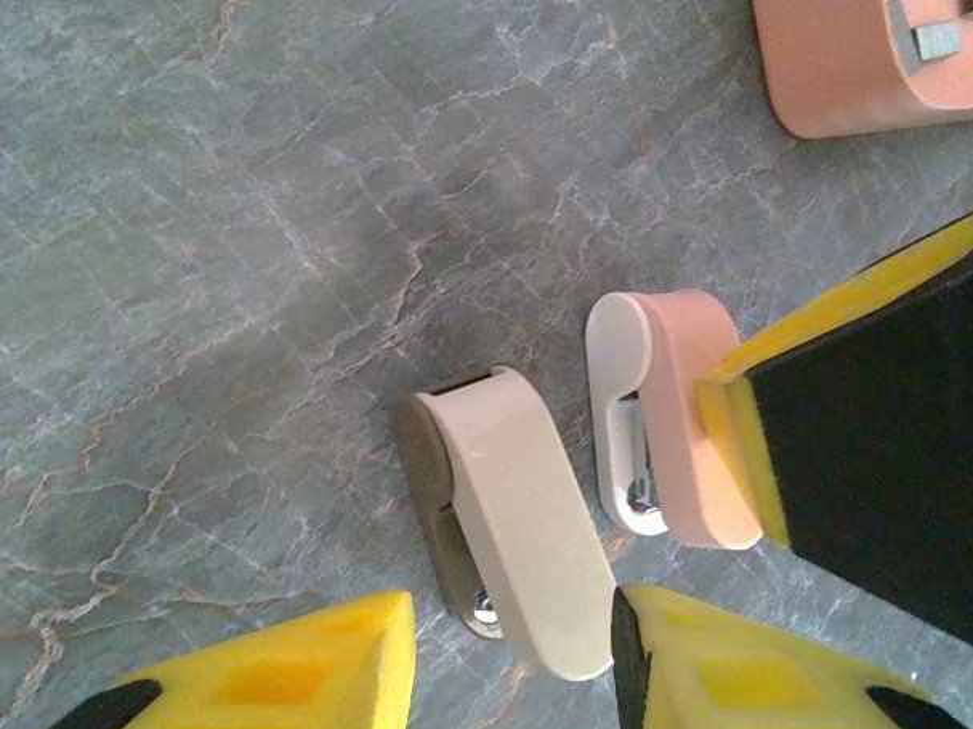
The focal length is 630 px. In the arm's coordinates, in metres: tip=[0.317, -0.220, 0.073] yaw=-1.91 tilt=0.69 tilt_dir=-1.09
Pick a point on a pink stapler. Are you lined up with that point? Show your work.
Pink stapler: pixel (691, 425)
Going straight down, the gripper lands at: (387, 543)
Error right in the picture ≈ 0.060 m
Error up in the picture ≈ 0.026 m
Picture right, in the arm's axes = (cos(yaw), sin(yaw)) = (cos(-1.91), sin(-1.91)) = (-0.333, -0.943)
Picture up, in the arm's axes = (-sin(yaw), cos(yaw)) = (0.943, -0.333)
Move = error right × picture right + error up × picture up = 0.060 × (-0.333, -0.943) + 0.026 × (0.943, -0.333) = (0.005, -0.065) m
Target = tip + move = (0.317, -0.220) + (0.005, -0.065) = (0.322, -0.285) m
Length of the move = √(0.005² + (-0.065)²) = 0.065 m
Lined up (within 0.02 m)? 0.065 ≥ 0.02, so no
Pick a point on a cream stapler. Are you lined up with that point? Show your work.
Cream stapler: pixel (513, 513)
Going straight down, the gripper lands at: (387, 543)
Error right in the picture ≈ 0.014 m
Error up in the picture ≈ 0.010 m
Picture right, in the arm's axes = (cos(yaw), sin(yaw)) = (cos(-1.91), sin(-1.91)) = (-0.333, -0.943)
Picture up, in the arm's axes = (-sin(yaw), cos(yaw)) = (0.943, -0.333)
Move = error right × picture right + error up × picture up = 0.014 × (-0.333, -0.943) + 0.010 × (0.943, -0.333) = (0.005, -0.017) m
Target = tip + move = (0.317, -0.220) + (0.005, -0.017) = (0.322, -0.237) m
Length of the move = √(0.005² + (-0.017)²) = 0.018 m
Lined up (within 0.02 m)? 0.018 < 0.02, so yes
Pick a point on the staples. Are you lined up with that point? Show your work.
Staples: pixel (936, 36)
Going straight down, the gripper lands at: (387, 543)
Error right in the picture ≈ 0.211 m
Error up in the picture ≈ 0.169 m
Picture right, in the arm's axes = (cos(yaw), sin(yaw)) = (cos(-1.91), sin(-1.91)) = (-0.333, -0.943)
Picture up, in the arm's axes = (-sin(yaw), cos(yaw)) = (0.943, -0.333)
Move = error right × picture right + error up × picture up = 0.211 × (-0.333, -0.943) + 0.169 × (0.943, -0.333) = (0.089, -0.255) m
Target = tip + move = (0.317, -0.220) + (0.089, -0.255) = (0.406, -0.475) m
Length of the move = √(0.089² + (-0.255)²) = 0.270 m
Lined up (within 0.02 m)? 0.270 ≥ 0.02, so no
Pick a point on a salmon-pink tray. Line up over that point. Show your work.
Salmon-pink tray: pixel (834, 80)
Going straight down, the gripper lands at: (387, 543)
Error right in the picture ≈ 0.125 m
Error up in the picture ≈ 0.125 m
Picture right, in the arm's axes = (cos(yaw), sin(yaw)) = (cos(-1.91), sin(-1.91)) = (-0.333, -0.943)
Picture up, in the arm's axes = (-sin(yaw), cos(yaw)) = (0.943, -0.333)
Move = error right × picture right + error up × picture up = 0.125 × (-0.333, -0.943) + 0.125 × (0.943, -0.333) = (0.076, -0.160) m
Target = tip + move = (0.317, -0.220) + (0.076, -0.160) = (0.393, -0.380) m
Length of the move = √(0.076² + (-0.160)²) = 0.177 m
Lined up before the move (within 0.02 m)? 0.177 ≥ 0.02, so no
